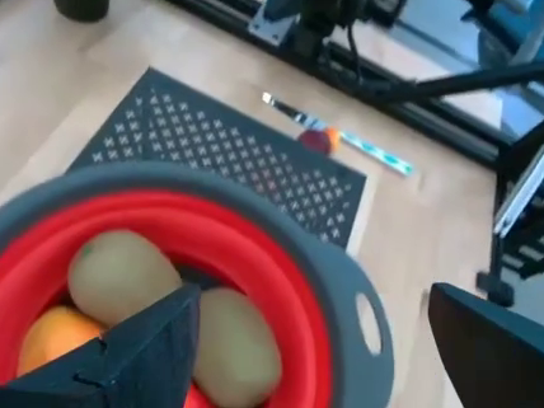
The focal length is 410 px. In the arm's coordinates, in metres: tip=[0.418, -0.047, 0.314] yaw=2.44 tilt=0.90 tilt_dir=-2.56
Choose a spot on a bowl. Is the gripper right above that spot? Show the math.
Bowl: at (342, 329)
Going straight down, the gripper lands at: (215, 372)
Gap right in the image ≈ 0.060 m
Gap up in the image ≈ 0.021 m
Image right, in the arm's axes = (cos(yaw), sin(yaw)) = (cos(2.44), sin(2.44)) = (-0.764, 0.645)
Image up, in the arm's axes = (-sin(yaw), cos(yaw)) = (-0.645, -0.764)
Move = gap right × image right + gap up × image up = 0.060 × (-0.764, 0.645) + 0.021 × (-0.645, -0.764) = (-0.059, 0.023) m
Target = tip + move = (0.418, -0.047) + (-0.059, 0.023) = (0.359, -0.024) m
Distance to move = √((-0.059)² + 0.023²) = 0.063 m
Lined up (within 0.02 m)? 0.063 ≥ 0.02, so no
